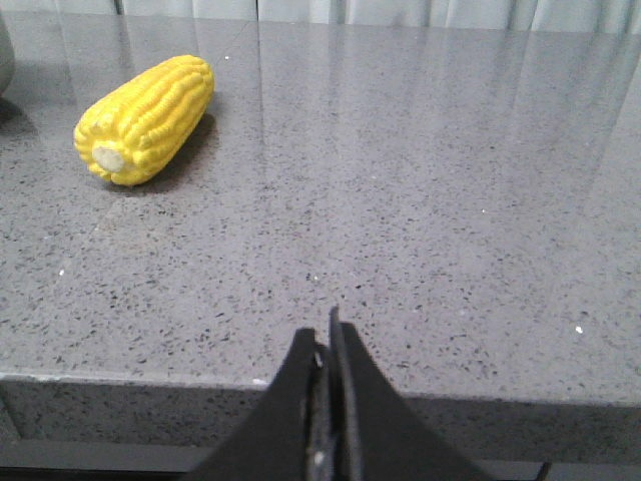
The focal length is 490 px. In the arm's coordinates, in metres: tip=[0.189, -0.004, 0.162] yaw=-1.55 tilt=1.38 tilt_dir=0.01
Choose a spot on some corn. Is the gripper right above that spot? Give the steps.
Corn: pixel (127, 135)
Spot straight below the gripper: below the image
Error right in the image ≈ -0.106 m
Error up in the image ≈ 0.174 m
Image right, in the arm's axes = (cos(yaw), sin(yaw)) = (cos(-1.55), sin(-1.55)) = (0.021, -1.000)
Image up, in the arm's axes = (-sin(yaw), cos(yaw)) = (1.000, 0.021)
Move = error right · image right + error up · image up = -0.106 · (0.021, -1.000) + 0.174 · (1.000, 0.021) = (0.172, 0.110) m
Target = tip + move = (0.189, -0.004) + (0.172, 0.110) = (0.361, 0.106) m
Length of the move = √(0.172² + 0.110²) = 0.204 m
Lined up (within 0.02 m)? 0.204 ≥ 0.02, so no
